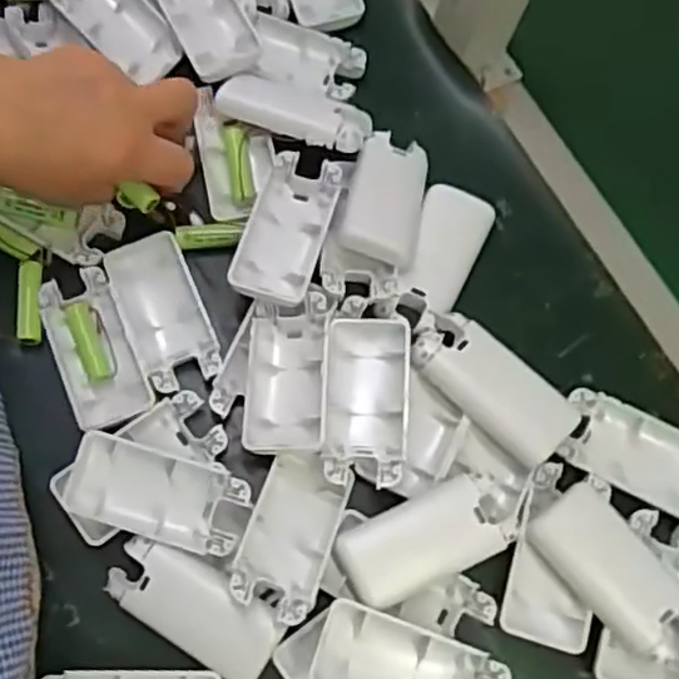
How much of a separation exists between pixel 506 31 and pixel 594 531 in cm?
30.8

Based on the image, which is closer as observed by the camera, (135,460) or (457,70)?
(135,460)

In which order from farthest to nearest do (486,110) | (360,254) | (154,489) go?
(486,110) → (360,254) → (154,489)

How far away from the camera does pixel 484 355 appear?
44.4cm

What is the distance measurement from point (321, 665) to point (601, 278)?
286 millimetres

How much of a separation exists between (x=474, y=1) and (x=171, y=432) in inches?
12.63

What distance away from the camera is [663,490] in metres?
0.451

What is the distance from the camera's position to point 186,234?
1.500 ft

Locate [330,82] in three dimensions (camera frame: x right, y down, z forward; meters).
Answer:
(-0.008, -0.167, 0.514)

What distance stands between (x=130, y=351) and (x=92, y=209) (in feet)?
0.308

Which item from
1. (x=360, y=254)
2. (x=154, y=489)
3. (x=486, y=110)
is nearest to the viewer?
(x=154, y=489)

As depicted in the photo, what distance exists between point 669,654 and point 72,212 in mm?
409

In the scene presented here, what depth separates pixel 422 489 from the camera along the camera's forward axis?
426 millimetres

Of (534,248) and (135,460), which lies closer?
(135,460)

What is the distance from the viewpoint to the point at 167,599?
383 millimetres

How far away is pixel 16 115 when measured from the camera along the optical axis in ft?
1.233

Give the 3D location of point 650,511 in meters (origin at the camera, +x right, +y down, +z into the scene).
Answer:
(0.168, 0.095, 0.436)

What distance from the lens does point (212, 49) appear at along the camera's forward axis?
48.4cm

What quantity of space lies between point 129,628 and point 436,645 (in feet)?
0.530

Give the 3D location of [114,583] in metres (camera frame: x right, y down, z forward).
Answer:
(-0.119, 0.129, 0.386)

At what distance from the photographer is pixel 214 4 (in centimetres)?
50.4

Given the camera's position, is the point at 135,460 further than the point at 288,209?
No

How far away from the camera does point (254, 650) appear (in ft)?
1.244
